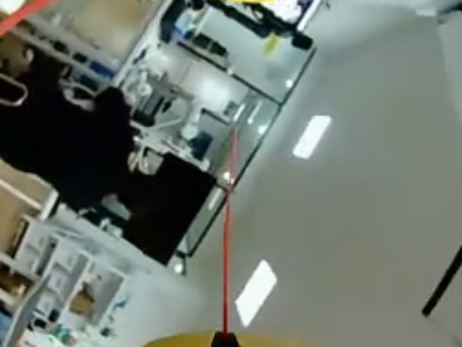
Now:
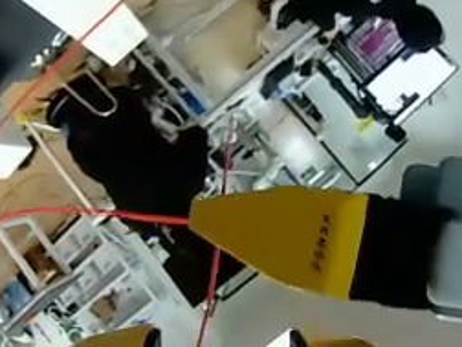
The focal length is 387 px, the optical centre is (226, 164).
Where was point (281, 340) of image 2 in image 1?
[259, 272]
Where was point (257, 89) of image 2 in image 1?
[156, 35]
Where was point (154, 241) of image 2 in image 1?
[106, 223]
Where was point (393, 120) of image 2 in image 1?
[296, 28]
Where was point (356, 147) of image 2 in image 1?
[269, 72]
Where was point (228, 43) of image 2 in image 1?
[114, 8]
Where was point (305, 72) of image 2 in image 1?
[198, 6]
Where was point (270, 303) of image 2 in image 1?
[235, 242]
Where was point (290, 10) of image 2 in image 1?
out of view
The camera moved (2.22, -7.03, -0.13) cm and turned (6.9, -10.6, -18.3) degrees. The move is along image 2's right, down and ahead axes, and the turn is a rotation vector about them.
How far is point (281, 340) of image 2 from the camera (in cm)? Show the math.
Same point in image 1: (259, 272)
Lens distortion: too large to triangulate
Estimated depth ≈ 377.8 cm
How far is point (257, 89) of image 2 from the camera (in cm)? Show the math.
Same point in image 1: (156, 35)
Lens distortion: too large to triangulate
Estimated depth ≈ 206.9 cm
